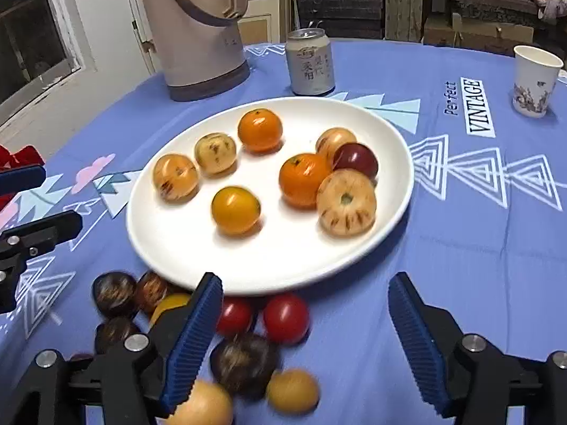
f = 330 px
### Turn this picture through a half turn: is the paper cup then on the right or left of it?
left

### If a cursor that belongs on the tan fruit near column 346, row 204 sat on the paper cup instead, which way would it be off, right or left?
right

